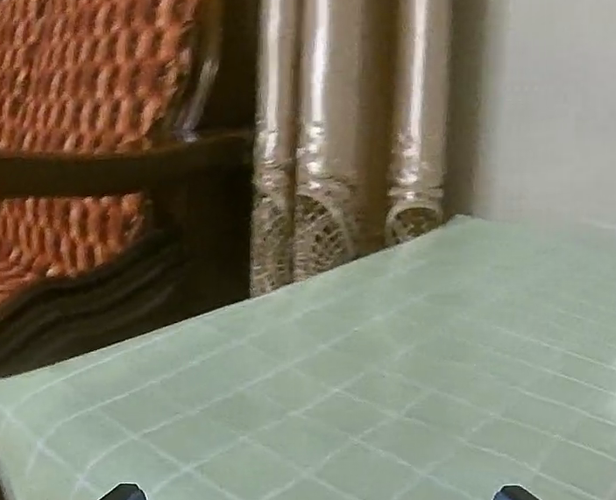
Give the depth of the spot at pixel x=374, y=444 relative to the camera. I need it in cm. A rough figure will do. Estimated at 28 cm.
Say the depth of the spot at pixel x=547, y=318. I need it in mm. Estimated at 430 mm.
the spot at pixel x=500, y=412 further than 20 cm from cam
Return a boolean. True
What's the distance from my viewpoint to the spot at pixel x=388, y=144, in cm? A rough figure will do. About 72 cm.
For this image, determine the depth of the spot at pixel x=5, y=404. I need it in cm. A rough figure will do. I'd say 30 cm.
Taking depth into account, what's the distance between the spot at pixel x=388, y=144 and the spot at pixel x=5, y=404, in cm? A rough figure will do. Straight line: 52 cm.
